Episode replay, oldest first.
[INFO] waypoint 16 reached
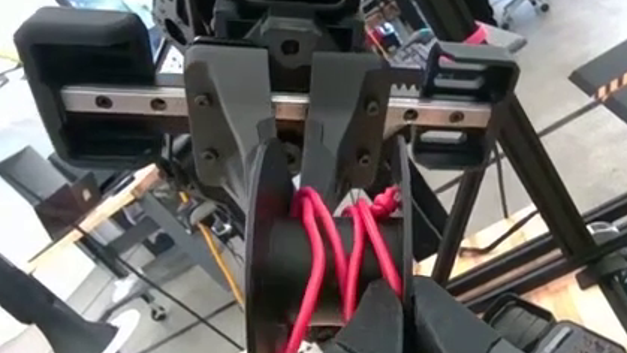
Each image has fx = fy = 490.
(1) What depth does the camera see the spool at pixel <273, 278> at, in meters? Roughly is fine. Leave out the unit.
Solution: 0.12
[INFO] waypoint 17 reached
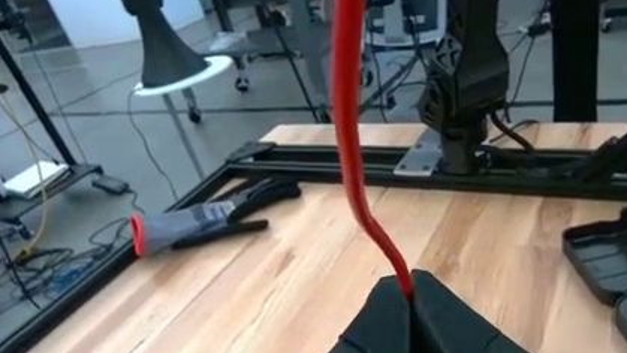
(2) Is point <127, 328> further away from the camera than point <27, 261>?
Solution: no
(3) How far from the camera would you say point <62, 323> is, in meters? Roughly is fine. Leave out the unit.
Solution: 0.56
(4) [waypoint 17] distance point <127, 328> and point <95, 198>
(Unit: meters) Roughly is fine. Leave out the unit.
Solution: 2.64
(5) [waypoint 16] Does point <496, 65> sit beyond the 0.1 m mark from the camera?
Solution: yes
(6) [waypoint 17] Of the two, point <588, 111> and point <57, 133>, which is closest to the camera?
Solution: point <588, 111>
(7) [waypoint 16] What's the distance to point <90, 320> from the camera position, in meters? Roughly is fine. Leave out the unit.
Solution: 2.07
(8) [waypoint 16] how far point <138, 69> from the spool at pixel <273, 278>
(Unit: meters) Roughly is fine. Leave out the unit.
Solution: 0.11
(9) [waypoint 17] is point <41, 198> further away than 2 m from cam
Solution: yes
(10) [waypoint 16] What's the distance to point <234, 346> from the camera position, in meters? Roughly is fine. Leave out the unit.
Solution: 2.79
